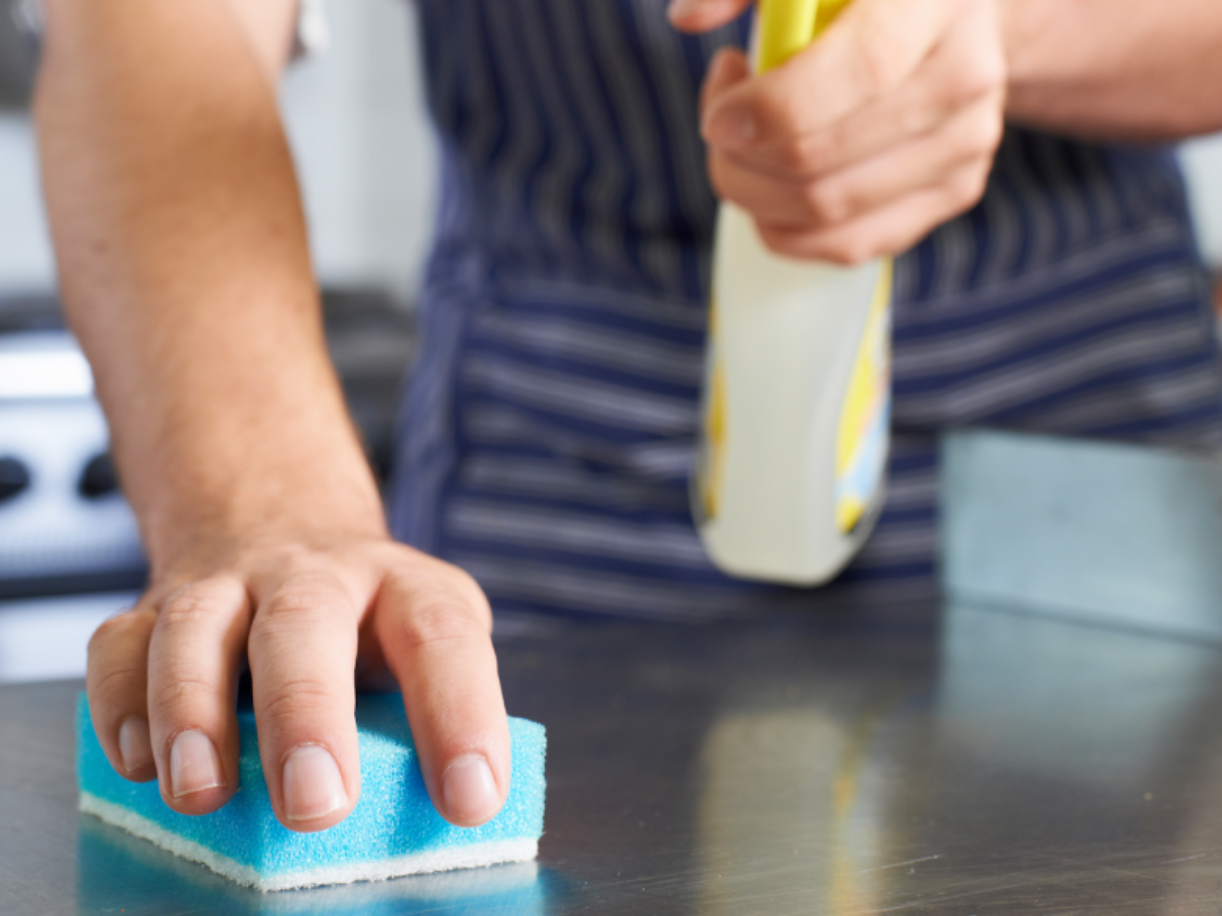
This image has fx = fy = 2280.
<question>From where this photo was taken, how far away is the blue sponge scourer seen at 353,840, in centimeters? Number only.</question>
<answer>54.6</answer>
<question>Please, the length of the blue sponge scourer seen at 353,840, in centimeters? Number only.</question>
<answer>11.0</answer>
